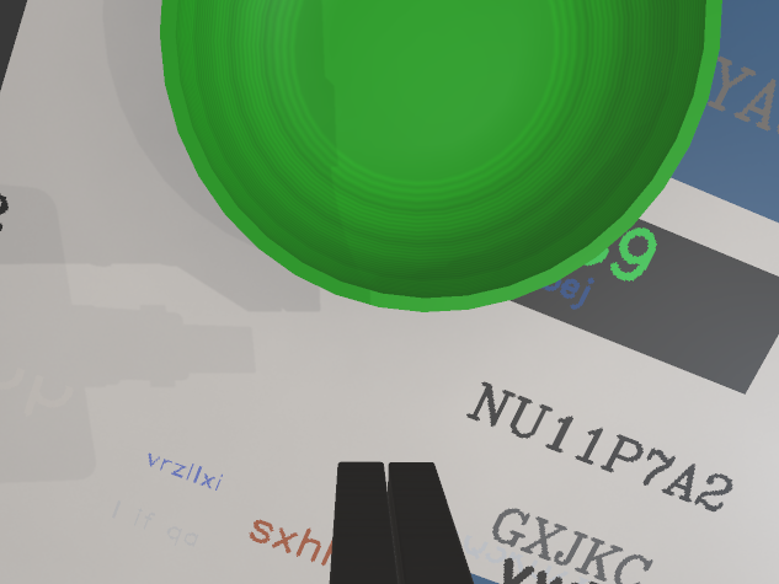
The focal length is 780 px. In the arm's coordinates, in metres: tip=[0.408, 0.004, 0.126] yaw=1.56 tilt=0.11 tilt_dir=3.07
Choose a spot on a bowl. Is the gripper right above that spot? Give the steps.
Bowl: at (437, 133)
Going straight down, the gripper lands at: (367, 378)
Gap right in the image ≈ 0.015 m
Gap up in the image ≈ 0.059 m
Image right, in the arm's axes = (cos(yaw), sin(yaw)) = (cos(1.56), sin(1.56)) = (0.011, 1.000)
Image up, in the arm's axes = (-sin(yaw), cos(yaw)) = (-1.000, 0.011)
Move = gap right * image right + gap up * image up = 0.015 * (0.011, 1.000) + 0.059 * (-1.000, 0.011) = (-0.059, 0.016) m
Goal = tip + move = (0.408, 0.004) + (-0.059, 0.016) = (0.349, 0.020) m
Length of the move = sqrt((-0.059)^2 + 0.016^2) = 0.061 m
Lined up (within 0.02 m)? 0.061 >= 0.02, so no
